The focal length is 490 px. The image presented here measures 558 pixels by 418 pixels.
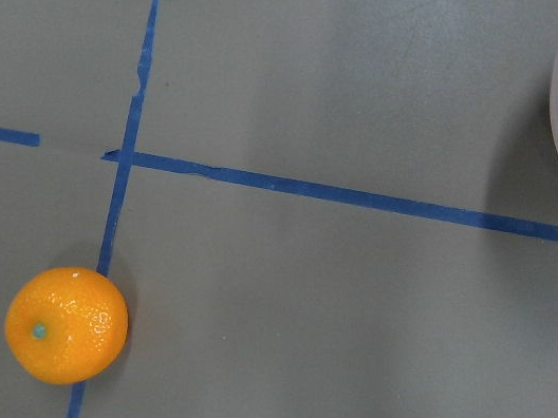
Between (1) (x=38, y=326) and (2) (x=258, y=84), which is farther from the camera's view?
(2) (x=258, y=84)

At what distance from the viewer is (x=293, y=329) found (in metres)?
0.34

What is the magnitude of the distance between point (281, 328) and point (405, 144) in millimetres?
152

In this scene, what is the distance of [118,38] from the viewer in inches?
14.79

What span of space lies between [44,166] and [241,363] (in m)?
0.21

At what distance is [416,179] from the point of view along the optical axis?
1.067 ft

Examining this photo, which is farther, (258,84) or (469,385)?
(258,84)

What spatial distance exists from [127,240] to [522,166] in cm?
27.9

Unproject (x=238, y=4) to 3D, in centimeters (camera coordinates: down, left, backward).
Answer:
(-14.8, 2.9, -35.9)

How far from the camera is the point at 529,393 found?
303mm

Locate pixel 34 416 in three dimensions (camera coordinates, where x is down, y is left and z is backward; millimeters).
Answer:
(156, 183, -370)

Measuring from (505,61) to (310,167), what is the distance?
0.480ft

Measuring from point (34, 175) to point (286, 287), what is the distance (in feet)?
0.70

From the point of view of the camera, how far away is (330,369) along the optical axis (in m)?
0.33

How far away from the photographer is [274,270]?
0.34 meters

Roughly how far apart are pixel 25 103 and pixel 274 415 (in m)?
0.30

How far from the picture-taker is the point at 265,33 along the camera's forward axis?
0.35 meters

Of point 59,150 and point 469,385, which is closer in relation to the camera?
point 469,385

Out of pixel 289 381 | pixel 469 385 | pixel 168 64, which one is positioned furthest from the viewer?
pixel 168 64

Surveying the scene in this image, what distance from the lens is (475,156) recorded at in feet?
1.05

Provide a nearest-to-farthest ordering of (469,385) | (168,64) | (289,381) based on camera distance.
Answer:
(469,385) → (289,381) → (168,64)

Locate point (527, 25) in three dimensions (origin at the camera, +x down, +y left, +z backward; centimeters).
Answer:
(-12.1, -16.3, -31.7)

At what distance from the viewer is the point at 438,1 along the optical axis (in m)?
0.33
